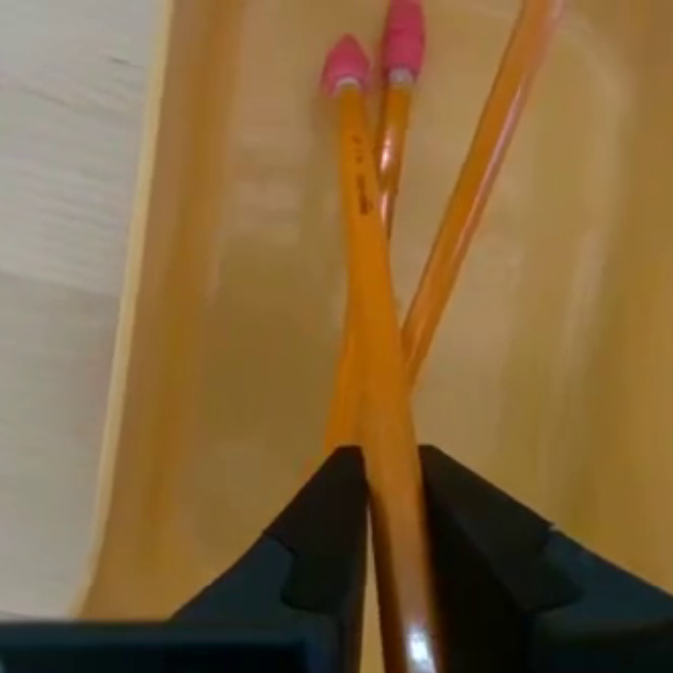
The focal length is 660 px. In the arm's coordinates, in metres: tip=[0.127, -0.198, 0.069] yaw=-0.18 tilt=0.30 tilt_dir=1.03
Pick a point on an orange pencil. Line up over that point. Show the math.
Orange pencil: at (409, 619)
Spot straight below the gripper: (388, 475)
Offset right in the picture ≈ -0.003 m
Offset up in the picture ≈ -0.011 m
Picture right, in the arm's axes = (cos(yaw), sin(yaw)) = (cos(-0.18), sin(-0.18)) = (0.984, -0.179)
Picture up, in the arm's axes = (-sin(yaw), cos(yaw)) = (0.179, 0.984)
Move = offset right * picture right + offset up * picture up = -0.003 * (0.984, -0.179) + (-0.011) * (0.179, 0.984) = (-0.005, -0.010) m
New position = tip + move = (0.127, -0.198) + (-0.005, -0.010) = (0.122, -0.208) m
Distance to move = sqrt((-0.005)^2 + (-0.010)^2) = 0.011 m
Lined up before moving (within 0.02 m)? 0.011 < 0.02, so yes
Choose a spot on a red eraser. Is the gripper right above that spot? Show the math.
Red eraser: at (346, 70)
Spot straight below the gripper: (388, 475)
Offset right in the picture ≈ 0.001 m
Offset up in the picture ≈ 0.088 m
Picture right, in the arm's axes = (cos(yaw), sin(yaw)) = (cos(-0.18), sin(-0.18)) = (0.984, -0.179)
Picture up, in the arm's axes = (-sin(yaw), cos(yaw)) = (0.179, 0.984)
Move = offset right * picture right + offset up * picture up = 0.001 * (0.984, -0.179) + 0.088 * (0.179, 0.984) = (0.017, 0.086) m
New position = tip + move = (0.127, -0.198) + (0.017, 0.086) = (0.144, -0.112) m
Distance to move = sqrt(0.017^2 + 0.086^2) = 0.088 m
Lined up (within 0.02 m)? 0.088 >= 0.02, so no
